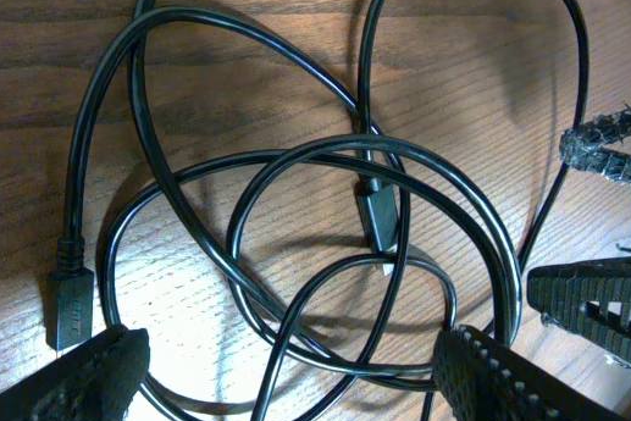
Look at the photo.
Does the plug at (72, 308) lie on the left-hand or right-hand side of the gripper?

Left, no doubt.

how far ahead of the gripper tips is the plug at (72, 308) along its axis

Still 0.015 metres.

